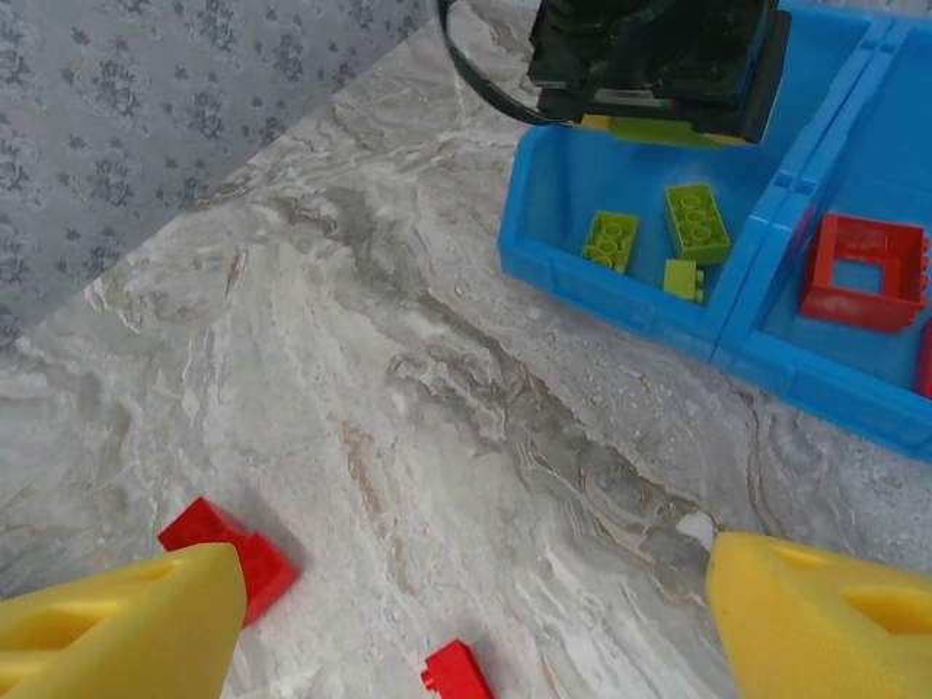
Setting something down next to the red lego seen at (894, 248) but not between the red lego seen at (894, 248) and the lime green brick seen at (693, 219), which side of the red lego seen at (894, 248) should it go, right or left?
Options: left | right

right

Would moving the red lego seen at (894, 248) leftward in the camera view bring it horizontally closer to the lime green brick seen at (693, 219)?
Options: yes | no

yes

